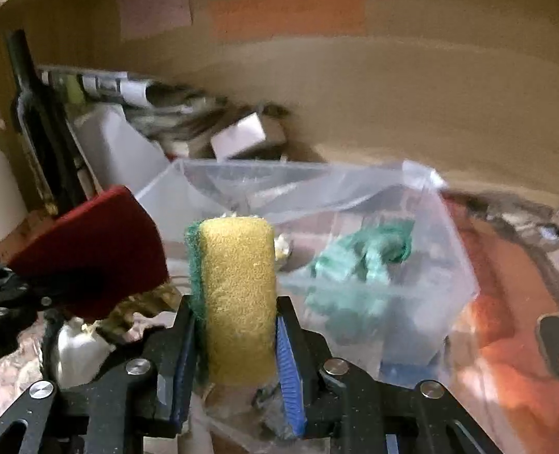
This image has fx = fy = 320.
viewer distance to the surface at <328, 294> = 17.1 centimetres.
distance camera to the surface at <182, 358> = 8.3 centimetres.
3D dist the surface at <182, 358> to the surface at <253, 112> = 34.1 centimetres.
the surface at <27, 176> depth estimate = 36.9 centimetres.
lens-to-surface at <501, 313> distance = 22.4 centimetres.
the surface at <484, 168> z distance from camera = 34.3 centimetres.
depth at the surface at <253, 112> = 37.4 centimetres.
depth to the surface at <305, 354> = 8.8 centimetres.
